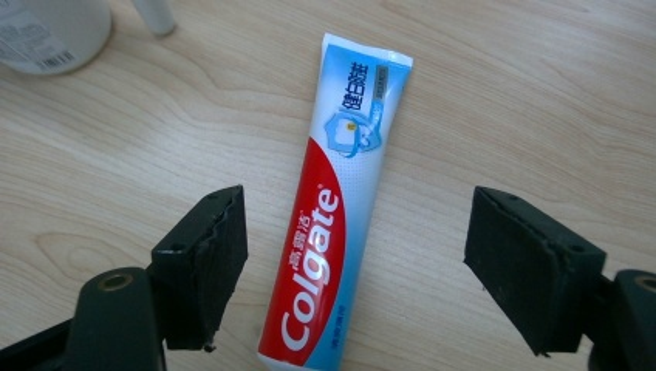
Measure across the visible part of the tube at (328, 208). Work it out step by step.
Real span ≈ 3.7 cm
Edge pixels: (295, 201), (369, 218)
Span in pixels = sqrt((369 - 295)^2 + (218 - 201)^2) = 76 px
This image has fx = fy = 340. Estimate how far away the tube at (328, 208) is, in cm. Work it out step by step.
Distance = focal length * real span / span in pixels = 340 * 3.7 / 76 = 16.6 cm
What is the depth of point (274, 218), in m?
0.19
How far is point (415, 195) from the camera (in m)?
0.20
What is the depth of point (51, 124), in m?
0.19
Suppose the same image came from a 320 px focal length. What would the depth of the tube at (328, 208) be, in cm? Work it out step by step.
Distance = focal length * real span / span in pixels = 320 * 3.7 / 76 = 15.6 cm
